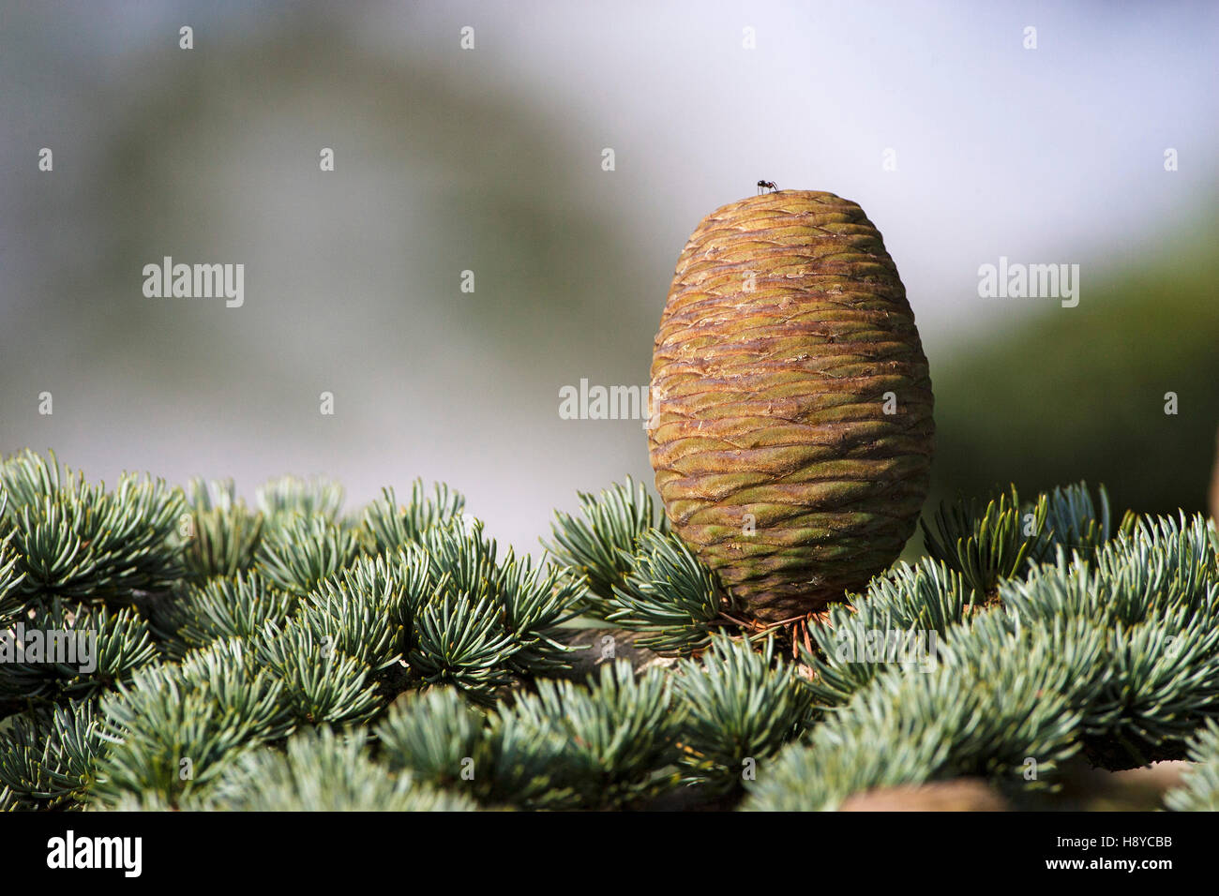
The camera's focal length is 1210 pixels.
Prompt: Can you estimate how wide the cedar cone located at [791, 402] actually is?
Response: 5.2 centimetres

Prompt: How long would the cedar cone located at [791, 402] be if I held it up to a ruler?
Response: 8.0 centimetres

